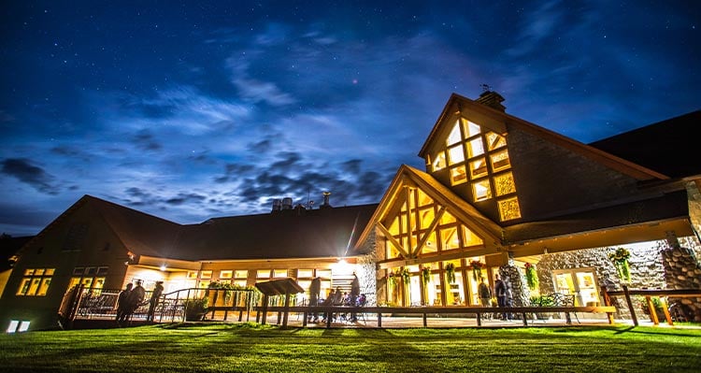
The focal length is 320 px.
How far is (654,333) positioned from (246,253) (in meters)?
18.7

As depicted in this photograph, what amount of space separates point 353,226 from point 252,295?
26.8 ft

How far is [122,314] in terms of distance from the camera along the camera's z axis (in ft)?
36.9

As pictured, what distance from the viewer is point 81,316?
40.5ft

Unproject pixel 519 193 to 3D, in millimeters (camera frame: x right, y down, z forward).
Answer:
(6980, 309, 13211)

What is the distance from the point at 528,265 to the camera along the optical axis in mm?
11852

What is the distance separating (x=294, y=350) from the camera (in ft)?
17.3

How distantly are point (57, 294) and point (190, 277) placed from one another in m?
7.82

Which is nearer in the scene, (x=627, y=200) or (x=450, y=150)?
(x=627, y=200)

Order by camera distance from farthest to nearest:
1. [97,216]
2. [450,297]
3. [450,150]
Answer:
[97,216], [450,150], [450,297]

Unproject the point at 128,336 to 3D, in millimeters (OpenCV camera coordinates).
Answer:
(-5087, 3427, 7316)

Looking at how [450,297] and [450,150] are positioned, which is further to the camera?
[450,150]

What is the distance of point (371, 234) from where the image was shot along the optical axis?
1681 centimetres

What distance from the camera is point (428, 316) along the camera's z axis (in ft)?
44.3

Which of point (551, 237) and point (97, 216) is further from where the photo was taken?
point (97, 216)

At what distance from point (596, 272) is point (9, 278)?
34.3 m

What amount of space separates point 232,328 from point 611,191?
12.8 m

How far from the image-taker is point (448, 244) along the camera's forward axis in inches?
597

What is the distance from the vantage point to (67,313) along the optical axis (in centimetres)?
1173

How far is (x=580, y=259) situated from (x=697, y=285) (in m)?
3.73

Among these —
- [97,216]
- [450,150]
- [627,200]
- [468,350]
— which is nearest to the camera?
[468,350]

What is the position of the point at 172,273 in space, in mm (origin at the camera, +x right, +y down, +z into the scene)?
(-11432, 5581, 20500)

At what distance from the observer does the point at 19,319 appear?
19.7m
